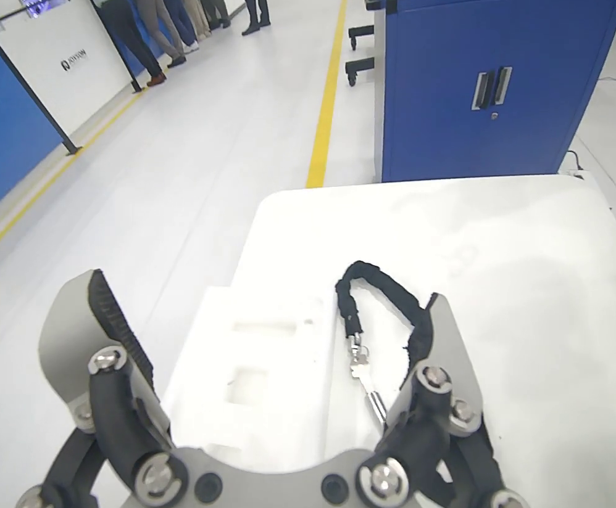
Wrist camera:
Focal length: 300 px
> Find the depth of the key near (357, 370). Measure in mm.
372 mm
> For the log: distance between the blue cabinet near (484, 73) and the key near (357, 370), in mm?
996 mm
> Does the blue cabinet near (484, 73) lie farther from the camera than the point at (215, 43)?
no
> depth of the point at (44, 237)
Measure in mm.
1887 mm
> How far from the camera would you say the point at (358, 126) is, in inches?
80.0 in
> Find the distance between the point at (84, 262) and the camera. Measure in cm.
160.6 cm
